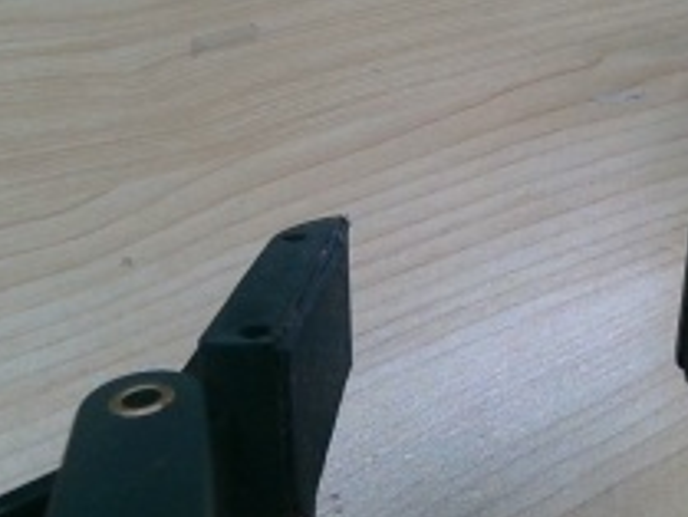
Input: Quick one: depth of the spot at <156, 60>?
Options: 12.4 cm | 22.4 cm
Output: 22.4 cm
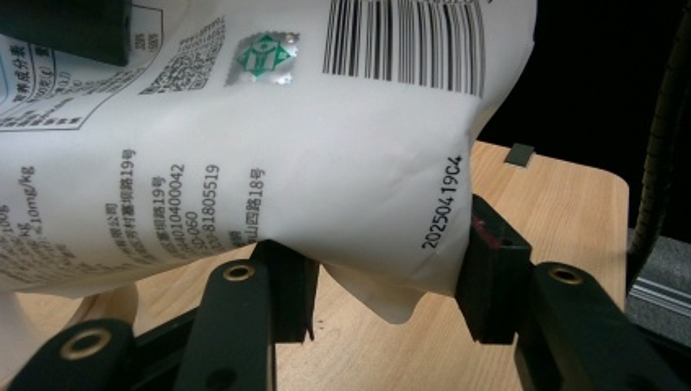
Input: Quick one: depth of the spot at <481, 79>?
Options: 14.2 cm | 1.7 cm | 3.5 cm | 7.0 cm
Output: 7.0 cm
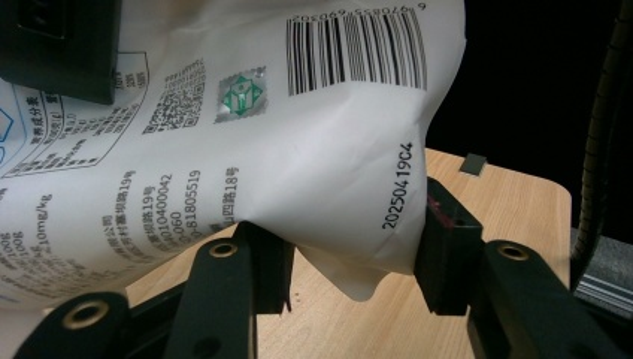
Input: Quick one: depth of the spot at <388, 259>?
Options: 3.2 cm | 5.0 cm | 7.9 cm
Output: 7.9 cm
